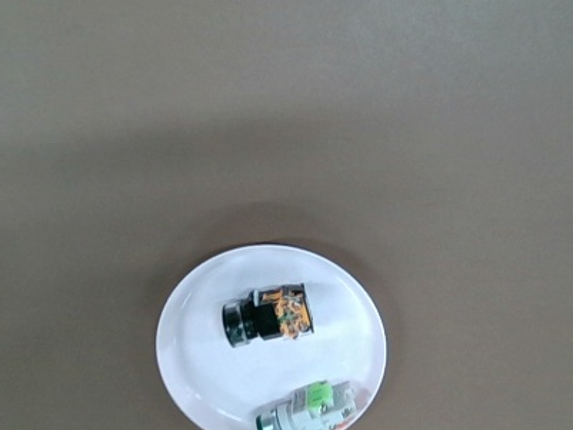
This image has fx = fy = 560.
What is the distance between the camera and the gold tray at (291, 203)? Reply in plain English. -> No gold tray in view, so I can't say.
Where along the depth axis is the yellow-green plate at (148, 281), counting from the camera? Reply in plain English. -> No yellow-green plate in view, so I can't say.
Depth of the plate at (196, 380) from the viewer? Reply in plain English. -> 46.0 cm or so.
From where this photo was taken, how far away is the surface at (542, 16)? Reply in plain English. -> The depth is 38.1 cm.
